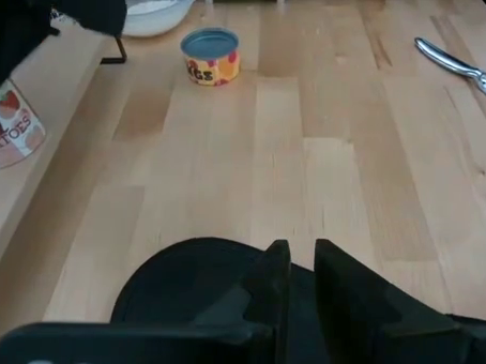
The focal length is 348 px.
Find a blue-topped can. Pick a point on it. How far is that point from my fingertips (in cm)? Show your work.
Where the fingertips would meet: pixel (299, 252), depth ≈ 11.0 cm
Blue-topped can: pixel (211, 57), depth ≈ 36.7 cm
Ahead = object depth - fingertip depth = 36.7 - 11.0 = 25.7 cm
Right of the fingertips ≈ -7.0 cm
Down from the fingertips ≈ -16.2 cm
Distance = sqrt(ahead^2 + right^2 + down^2) = sqrt(25.7^2 + (-7.0)^2 + (-16.2)^2) = 31.2 cm
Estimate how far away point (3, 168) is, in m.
0.260
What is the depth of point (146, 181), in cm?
30.8
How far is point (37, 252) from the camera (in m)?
0.266
